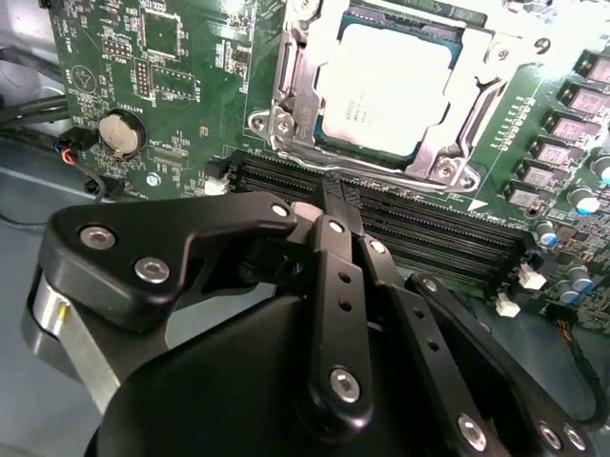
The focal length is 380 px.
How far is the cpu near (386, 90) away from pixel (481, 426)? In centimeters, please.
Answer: around 11.2 centimeters
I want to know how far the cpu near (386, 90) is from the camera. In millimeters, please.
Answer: around 139 millimeters
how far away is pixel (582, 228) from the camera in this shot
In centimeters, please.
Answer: around 16.3 centimeters
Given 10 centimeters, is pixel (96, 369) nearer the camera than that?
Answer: yep
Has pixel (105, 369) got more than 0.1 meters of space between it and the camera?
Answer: nope
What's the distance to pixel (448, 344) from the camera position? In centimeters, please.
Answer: around 10.3 centimeters
